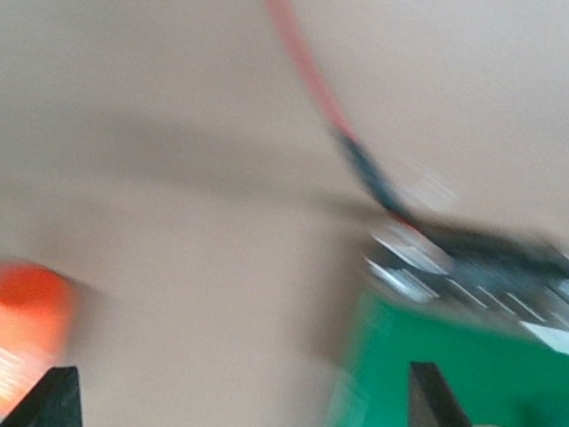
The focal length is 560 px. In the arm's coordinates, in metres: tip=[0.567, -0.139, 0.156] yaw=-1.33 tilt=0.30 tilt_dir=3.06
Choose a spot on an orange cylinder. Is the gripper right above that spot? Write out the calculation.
Orange cylinder: pixel (25, 303)
Where the gripper would land: (291, 170)
Offset right in the picture ≈ -0.154 m
Offset up in the picture ≈ -0.071 m
Picture right, in the arm's axes = (cos(yaw), sin(yaw)) = (cos(-1.33), sin(-1.33)) = (0.238, -0.971)
Picture up, in the arm's axes = (-sin(yaw), cos(yaw)) = (0.971, 0.238)
Move = offset right · picture right + offset up · picture up = -0.154 · (0.238, -0.971) + (-0.071) · (0.971, 0.238) = (-0.106, 0.133) m
New position = tip + move = (0.567, -0.139) + (-0.106, 0.133) = (0.461, -0.006) m
Length of the move = √((-0.106)² + 0.133²) = 0.170 m
Lined up (within 0.02 m)? 0.170 ≥ 0.02, so no
